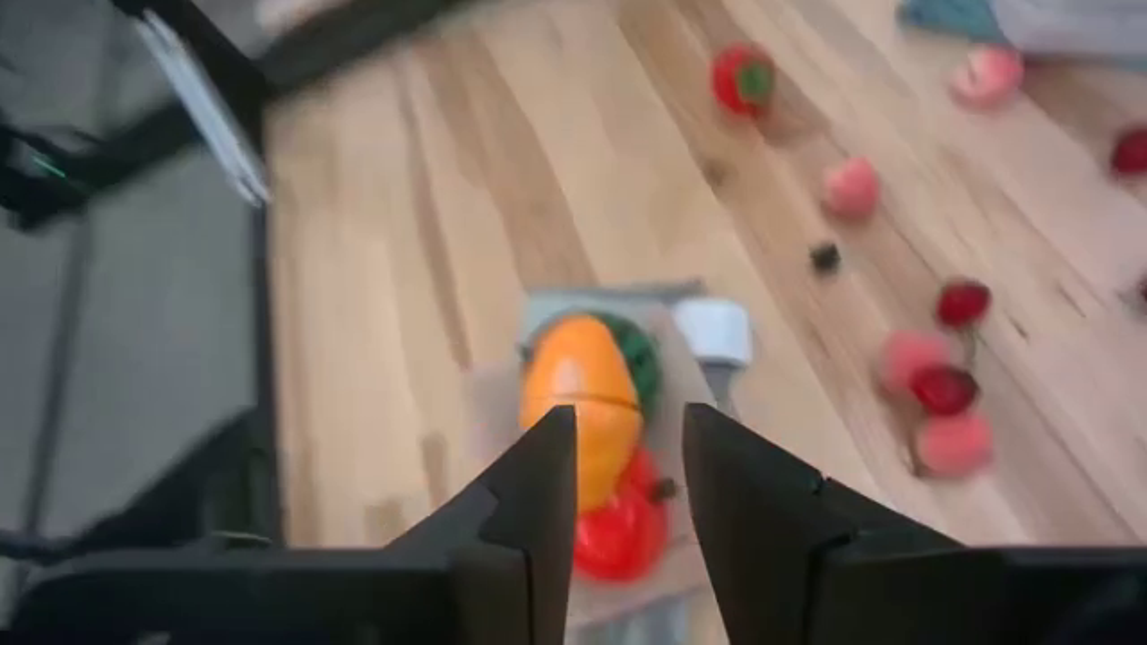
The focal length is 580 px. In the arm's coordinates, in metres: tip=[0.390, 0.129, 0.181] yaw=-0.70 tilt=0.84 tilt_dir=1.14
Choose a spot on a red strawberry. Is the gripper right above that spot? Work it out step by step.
Red strawberry: at (945, 387)
Spot straight below the gripper: (717, 531)
Error right in the picture ≈ 0.104 m
Error up in the picture ≈ 0.051 m
Picture right, in the arm's axes = (cos(yaw), sin(yaw)) = (cos(-0.70), sin(-0.70)) = (0.765, -0.644)
Picture up, in the arm's axes = (-sin(yaw), cos(yaw)) = (0.644, 0.765)
Move = error right × picture right + error up × picture up = 0.104 × (0.765, -0.644) + 0.051 × (0.644, 0.765) = (0.112, -0.028) m
Goal = tip + move = (0.390, 0.129) + (0.112, -0.028) = (0.502, 0.101) m
Length of the move = √(0.112² + (-0.028)²) = 0.115 m
Lined up (within 0.02 m)? 0.115 ≥ 0.02, so no
